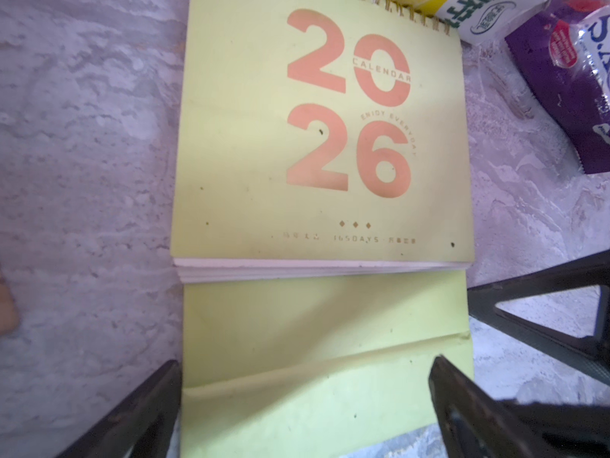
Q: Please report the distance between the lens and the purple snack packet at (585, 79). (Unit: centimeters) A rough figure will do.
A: About 18 cm.
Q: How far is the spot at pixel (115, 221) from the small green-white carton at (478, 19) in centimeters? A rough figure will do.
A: About 22 cm.
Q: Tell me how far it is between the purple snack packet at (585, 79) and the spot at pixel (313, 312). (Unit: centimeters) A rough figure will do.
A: About 25 cm.
